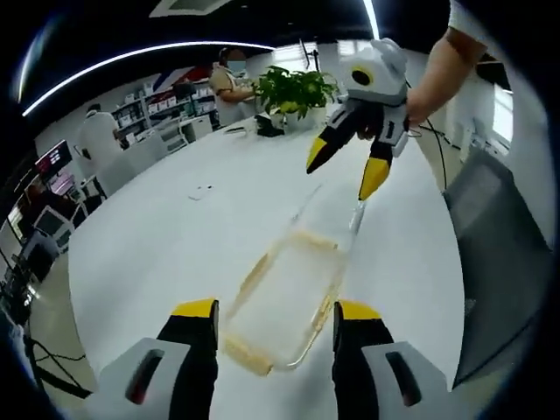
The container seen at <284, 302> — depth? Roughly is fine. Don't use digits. Twenty-one centimetres.
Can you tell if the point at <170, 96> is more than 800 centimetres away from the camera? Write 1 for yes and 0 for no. 0
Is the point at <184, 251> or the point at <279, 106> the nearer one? The point at <184, 251>.
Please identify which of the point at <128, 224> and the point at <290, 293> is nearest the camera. The point at <290, 293>.
